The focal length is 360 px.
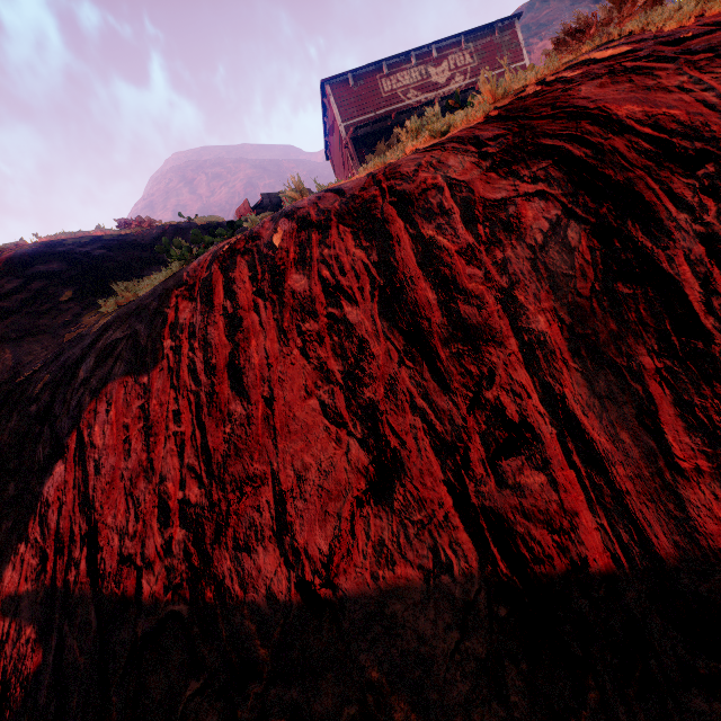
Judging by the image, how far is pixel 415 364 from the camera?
2.37 meters

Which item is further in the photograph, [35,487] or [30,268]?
[30,268]

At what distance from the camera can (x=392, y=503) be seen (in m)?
2.21

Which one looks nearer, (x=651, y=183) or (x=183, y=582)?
(x=651, y=183)

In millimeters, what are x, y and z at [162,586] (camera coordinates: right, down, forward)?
(-1425, 1628, 2598)

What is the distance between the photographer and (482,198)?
250 cm

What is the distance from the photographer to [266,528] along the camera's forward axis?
7.99 feet

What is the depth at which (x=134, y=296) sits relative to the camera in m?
6.66

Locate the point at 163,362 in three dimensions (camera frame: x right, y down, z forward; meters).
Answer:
(-1.85, 0.02, 3.39)

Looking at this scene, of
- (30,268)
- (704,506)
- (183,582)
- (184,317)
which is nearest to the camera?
(704,506)

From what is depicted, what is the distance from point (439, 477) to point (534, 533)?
0.58 m

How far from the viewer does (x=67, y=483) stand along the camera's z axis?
3.51 m

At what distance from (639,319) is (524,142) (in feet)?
5.01

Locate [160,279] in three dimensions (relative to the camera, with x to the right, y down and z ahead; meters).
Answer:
(-2.72, -1.10, 4.91)

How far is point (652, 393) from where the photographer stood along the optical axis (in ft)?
6.79

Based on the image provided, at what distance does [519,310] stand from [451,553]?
1485 mm

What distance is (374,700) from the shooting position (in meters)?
1.90

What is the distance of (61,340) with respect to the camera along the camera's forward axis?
6047 millimetres

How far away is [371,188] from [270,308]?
4.30ft

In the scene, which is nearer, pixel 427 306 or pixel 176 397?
pixel 427 306

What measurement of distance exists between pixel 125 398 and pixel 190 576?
6.19 ft

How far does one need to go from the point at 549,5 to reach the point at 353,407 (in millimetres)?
75210

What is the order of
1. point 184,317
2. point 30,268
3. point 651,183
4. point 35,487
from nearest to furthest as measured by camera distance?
point 651,183
point 184,317
point 35,487
point 30,268
